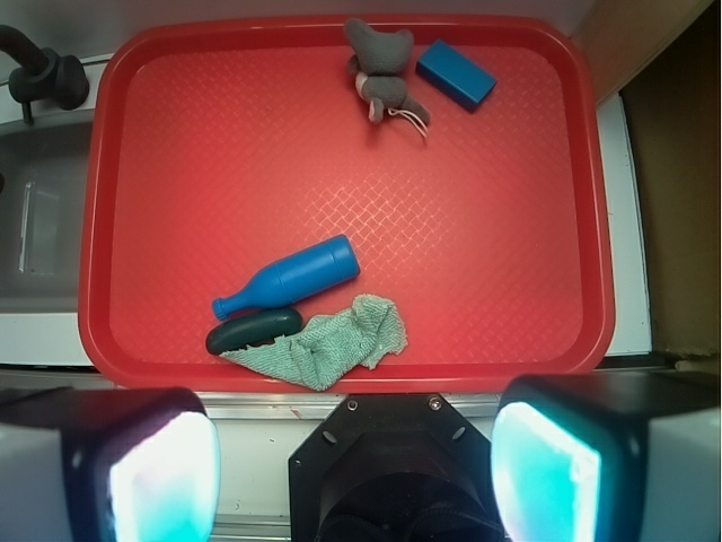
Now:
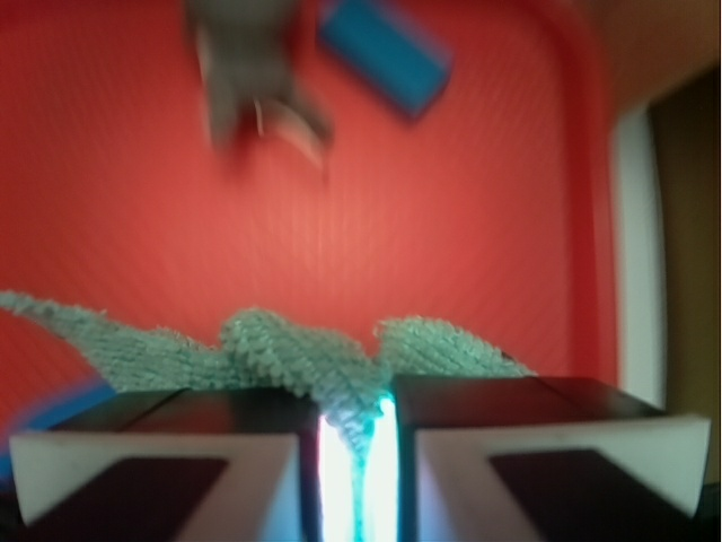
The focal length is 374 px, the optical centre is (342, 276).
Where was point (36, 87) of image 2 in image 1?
[259, 100]
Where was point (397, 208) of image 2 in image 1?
[466, 163]
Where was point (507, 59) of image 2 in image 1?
[529, 76]
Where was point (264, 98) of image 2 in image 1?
[393, 104]
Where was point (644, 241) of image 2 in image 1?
[623, 181]
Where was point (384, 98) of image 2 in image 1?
[456, 102]
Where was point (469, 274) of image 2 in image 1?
[510, 201]
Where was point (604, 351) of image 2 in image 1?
[596, 244]
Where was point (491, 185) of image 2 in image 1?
[521, 150]
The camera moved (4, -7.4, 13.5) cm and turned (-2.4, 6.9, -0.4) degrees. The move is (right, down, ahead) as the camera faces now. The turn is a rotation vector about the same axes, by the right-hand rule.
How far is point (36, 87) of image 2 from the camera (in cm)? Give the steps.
Same point in image 1: (259, 100)
Lens distortion: too large to triangulate
Depth by eye: about 16.2 cm
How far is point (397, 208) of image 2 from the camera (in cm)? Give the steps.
Same point in image 1: (466, 163)
Lens distortion: small
With the camera's turn undone = (466, 163) rotated by (2.4, -6.9, 0.4) degrees = (420, 150)
Disparity in y = 150 - 208 = -58 px
Pixels from centre = 150 - 276 = -126 px
Depth = (focal length * move down - pixels from centre * move ahead) / disparity = (374 * (-7.4) - (-126) * 13.5) / (-58) = (-2767.6 - (-1701)) / (-58) = -1066.6 / (-58) = 18.4 cm
